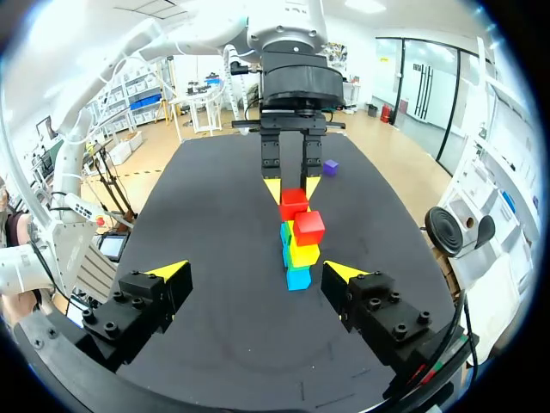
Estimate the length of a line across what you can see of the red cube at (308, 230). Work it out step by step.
Physical size ≈ 4.0 cm
Endpoints: (306, 211), (311, 245)
Apparent size = √((311 − 306)² + (245 − 211)²) = 34 px
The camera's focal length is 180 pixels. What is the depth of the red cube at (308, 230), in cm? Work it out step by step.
Depth = focal length × physical size ÷ apparent size = 180 × 4.0 ÷ 34 = 21.2 cm
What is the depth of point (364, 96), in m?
3.857
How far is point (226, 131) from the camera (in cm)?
275.8
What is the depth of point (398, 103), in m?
3.020
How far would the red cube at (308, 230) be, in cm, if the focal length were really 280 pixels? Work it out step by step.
Depth = focal length × physical size ÷ apparent size = 280 × 4.0 ÷ 34 = 32.9 cm
